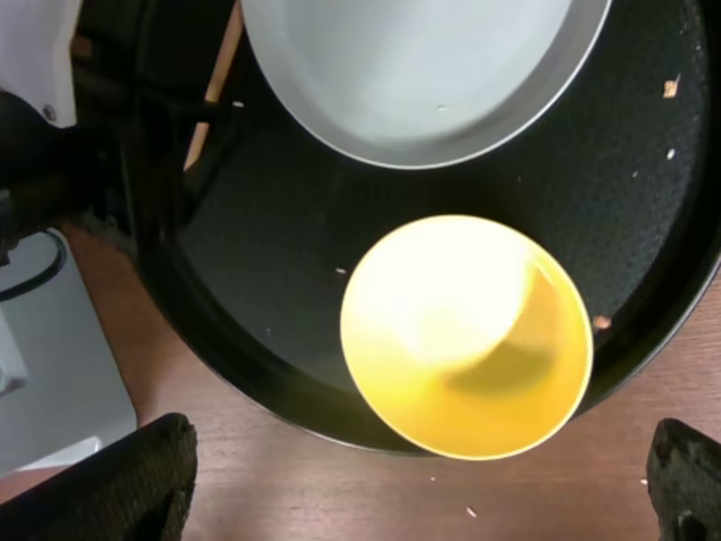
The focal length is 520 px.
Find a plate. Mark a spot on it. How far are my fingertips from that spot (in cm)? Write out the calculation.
Where the fingertips would meet: at (418, 443), depth ≈ 9.5 cm
Plate: at (424, 51), depth ≈ 26.2 cm
Forward = object depth - fingertip depth = 26.2 - 9.5 = 16.7 cm
Right of the fingertips ≈ 0.3 cm
Down from the fingertips ≈ -13.9 cm
Total distance = √(forward² + right² + down²) = √(16.7² + 0.3² + (-13.9)²) = 21.7 cm
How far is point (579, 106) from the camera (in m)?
0.246
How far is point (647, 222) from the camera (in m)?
0.248
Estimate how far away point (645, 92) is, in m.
0.236
